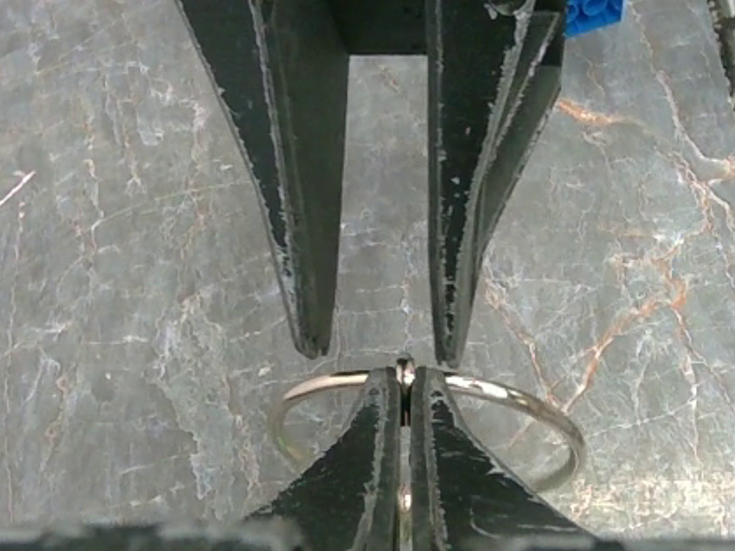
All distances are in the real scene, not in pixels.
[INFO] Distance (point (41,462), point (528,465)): 21 cm.
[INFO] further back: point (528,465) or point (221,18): Point (528,465).
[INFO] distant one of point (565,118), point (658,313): Point (565,118).
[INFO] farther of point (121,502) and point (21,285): Point (21,285).
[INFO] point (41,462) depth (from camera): 34 cm.
